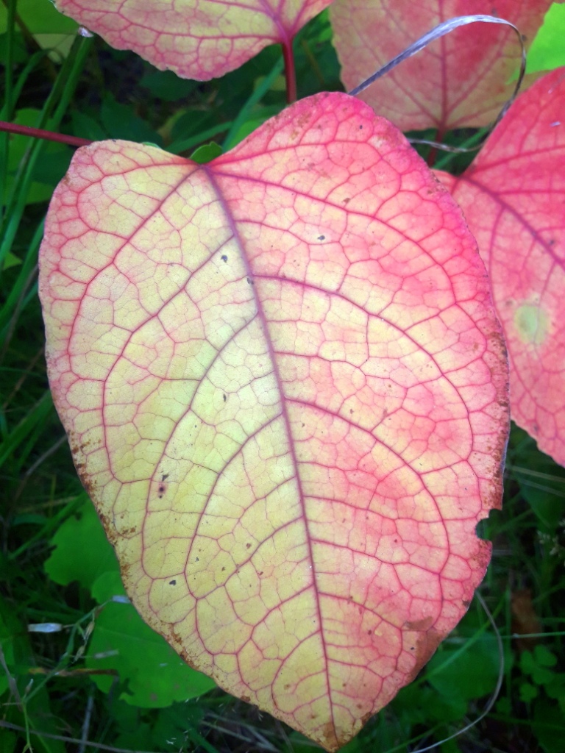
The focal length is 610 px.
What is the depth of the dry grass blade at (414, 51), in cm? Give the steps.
Endpoints: (505, 19), (408, 142)
True span ≈ 6.4 cm
Apparent span = √((505 - 408)² + (142 - 19)²) = 157 px
Depth = focal length · true span / apparent span = 610 · 6.4 / 157 = 24.9 cm
